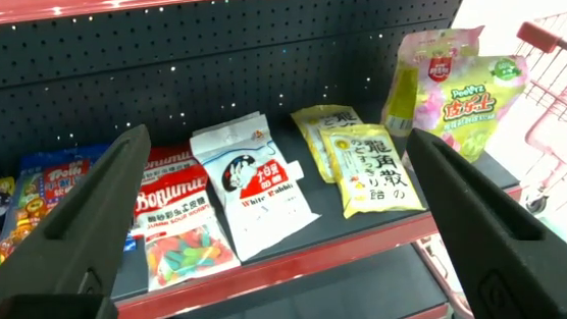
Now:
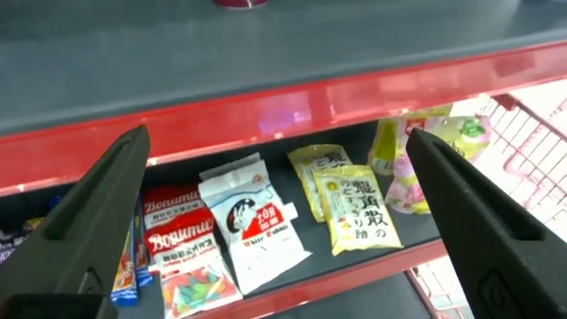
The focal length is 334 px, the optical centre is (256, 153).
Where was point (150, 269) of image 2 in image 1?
[133, 233]
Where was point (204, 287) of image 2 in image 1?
[195, 252]
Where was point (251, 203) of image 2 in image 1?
[250, 160]
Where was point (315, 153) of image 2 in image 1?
[322, 113]
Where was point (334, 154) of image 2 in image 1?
[344, 114]
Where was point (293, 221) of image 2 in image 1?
[298, 181]
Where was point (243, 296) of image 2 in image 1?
[241, 262]
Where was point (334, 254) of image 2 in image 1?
[347, 216]
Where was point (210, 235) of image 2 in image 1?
[203, 193]
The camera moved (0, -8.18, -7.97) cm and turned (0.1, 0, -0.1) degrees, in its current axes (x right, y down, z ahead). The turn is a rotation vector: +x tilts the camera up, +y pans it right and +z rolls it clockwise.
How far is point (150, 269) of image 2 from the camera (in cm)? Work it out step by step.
In image 1: (133, 233)
Lens distortion: small
With the camera's turn undone = (133, 233) rotated by (-0.1, 0, 0.1) degrees = (133, 233)
Shift in y = 233 - 269 = -36 px
Pixels from centre = 233 - 153 = 80 px
Depth = (focal length * move down - pixels from centre * move ahead) / shift = (334 * (-8.18) - 80 * (-7.97)) / (-36) = (-2732.12 - (-637.6)) / (-36) = -2094.52 / (-36) = 58.2 cm
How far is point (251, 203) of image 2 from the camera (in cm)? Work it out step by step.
In image 1: (250, 160)
Lens distortion: small
With the camera's turn undone = (250, 160) rotated by (-0.1, 0, 0.1) degrees = (250, 161)
Shift in y = 161 - 203 = -42 px
Pixels from centre = 161 - 153 = 8 px
Depth = (focal length * move down - pixels from centre * move ahead) / shift = (334 * (-8.18) - 8 * (-7.97)) / (-42) = (-2732.12 - (-63.76)) / (-42) = -2668.36 / (-42) = 63.5 cm
